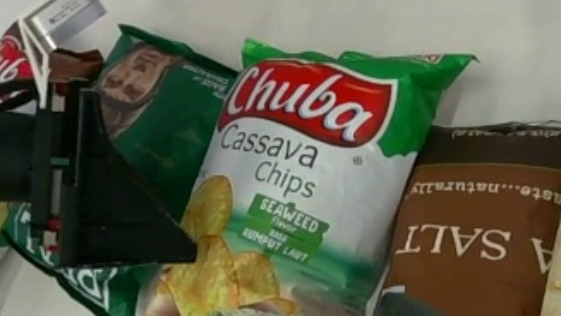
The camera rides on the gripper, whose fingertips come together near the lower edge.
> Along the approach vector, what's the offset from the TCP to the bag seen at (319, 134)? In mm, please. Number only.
216
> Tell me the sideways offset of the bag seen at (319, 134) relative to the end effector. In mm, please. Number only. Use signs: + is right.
80
